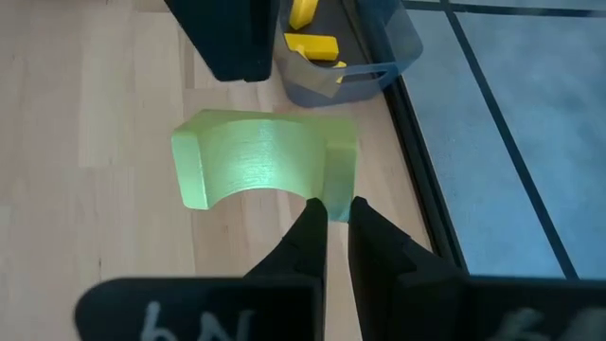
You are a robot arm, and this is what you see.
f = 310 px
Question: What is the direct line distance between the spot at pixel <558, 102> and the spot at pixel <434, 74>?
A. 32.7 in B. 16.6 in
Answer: A

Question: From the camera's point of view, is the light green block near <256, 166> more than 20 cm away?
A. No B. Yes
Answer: A

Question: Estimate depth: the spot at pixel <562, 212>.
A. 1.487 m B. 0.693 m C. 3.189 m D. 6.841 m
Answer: A

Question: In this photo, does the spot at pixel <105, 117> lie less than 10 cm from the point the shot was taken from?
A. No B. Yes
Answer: A

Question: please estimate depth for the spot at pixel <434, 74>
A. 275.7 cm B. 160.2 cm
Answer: B

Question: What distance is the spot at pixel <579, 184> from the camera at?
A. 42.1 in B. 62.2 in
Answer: B

